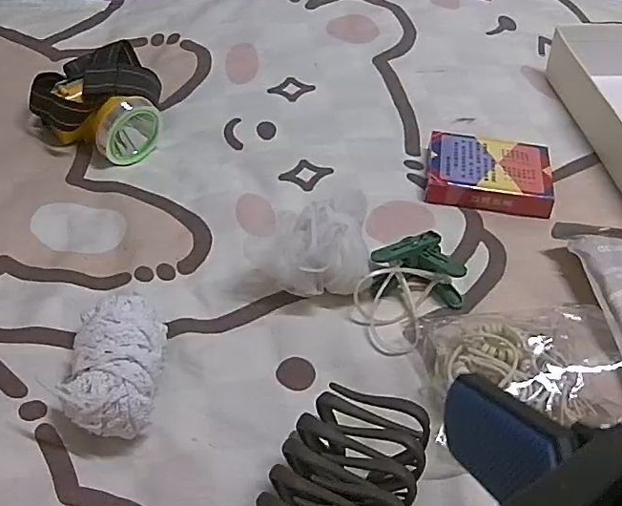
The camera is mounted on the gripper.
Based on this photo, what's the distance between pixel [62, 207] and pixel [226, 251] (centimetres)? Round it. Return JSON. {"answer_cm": 12}
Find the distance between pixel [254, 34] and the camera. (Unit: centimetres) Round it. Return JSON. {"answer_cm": 60}
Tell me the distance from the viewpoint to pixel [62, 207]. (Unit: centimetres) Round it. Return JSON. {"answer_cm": 46}
